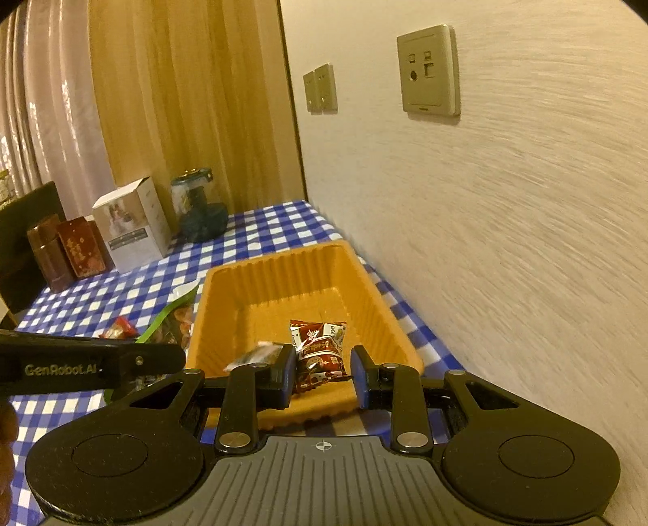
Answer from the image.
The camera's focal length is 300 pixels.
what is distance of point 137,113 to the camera 22.4 in
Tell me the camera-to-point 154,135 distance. 24.1 in
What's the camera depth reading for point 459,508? 1.4 in
